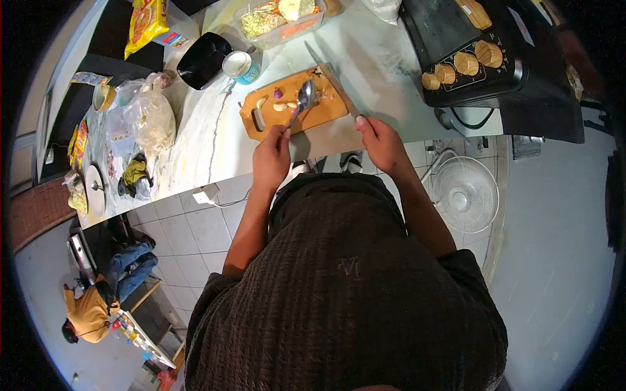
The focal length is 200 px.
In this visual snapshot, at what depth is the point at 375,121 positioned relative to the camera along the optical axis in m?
0.333

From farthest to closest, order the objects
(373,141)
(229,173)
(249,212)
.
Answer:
1. (229,173)
2. (249,212)
3. (373,141)

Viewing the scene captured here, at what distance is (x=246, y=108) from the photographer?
419 millimetres

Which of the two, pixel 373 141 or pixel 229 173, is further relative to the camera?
pixel 229 173

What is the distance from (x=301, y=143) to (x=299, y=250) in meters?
0.292

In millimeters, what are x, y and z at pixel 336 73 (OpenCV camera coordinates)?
(49, -301, 399)

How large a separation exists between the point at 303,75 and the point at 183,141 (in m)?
0.366

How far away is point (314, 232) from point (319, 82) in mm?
336

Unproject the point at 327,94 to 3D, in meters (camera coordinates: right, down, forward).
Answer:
(0.026, -0.240, 0.405)

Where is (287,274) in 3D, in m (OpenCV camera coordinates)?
(-0.031, 0.080, 0.208)

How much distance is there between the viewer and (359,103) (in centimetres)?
41.7

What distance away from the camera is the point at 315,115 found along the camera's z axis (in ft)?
1.382

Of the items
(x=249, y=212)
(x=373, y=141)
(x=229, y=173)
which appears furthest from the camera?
(x=229, y=173)

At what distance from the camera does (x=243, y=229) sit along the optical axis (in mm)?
356

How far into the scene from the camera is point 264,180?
35.0 centimetres

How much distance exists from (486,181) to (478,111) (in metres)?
0.668

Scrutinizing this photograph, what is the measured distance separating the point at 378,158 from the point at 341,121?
164mm

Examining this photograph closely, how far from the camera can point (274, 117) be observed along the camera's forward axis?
425mm

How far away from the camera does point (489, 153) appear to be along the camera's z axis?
1161 millimetres

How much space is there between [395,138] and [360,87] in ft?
0.603

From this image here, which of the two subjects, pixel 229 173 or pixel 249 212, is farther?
pixel 229 173

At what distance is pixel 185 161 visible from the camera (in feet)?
1.539
